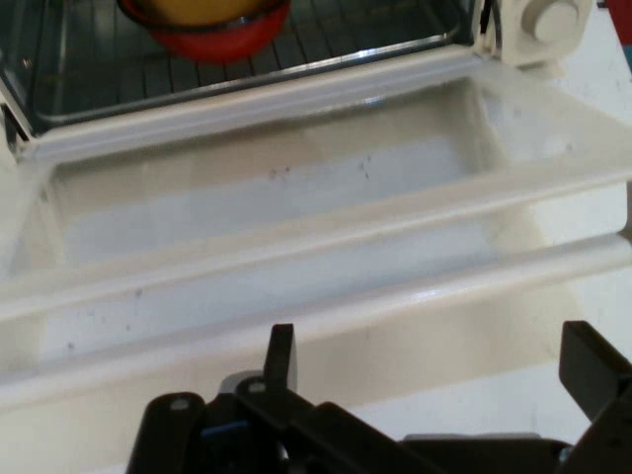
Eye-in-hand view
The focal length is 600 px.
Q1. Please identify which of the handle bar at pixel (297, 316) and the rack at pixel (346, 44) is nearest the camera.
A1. the handle bar

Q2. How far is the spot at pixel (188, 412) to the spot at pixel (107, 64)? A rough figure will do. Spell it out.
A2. five hundred twenty-four millimetres

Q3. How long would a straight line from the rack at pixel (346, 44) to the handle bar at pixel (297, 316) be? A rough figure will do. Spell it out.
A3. three hundred twenty-three millimetres

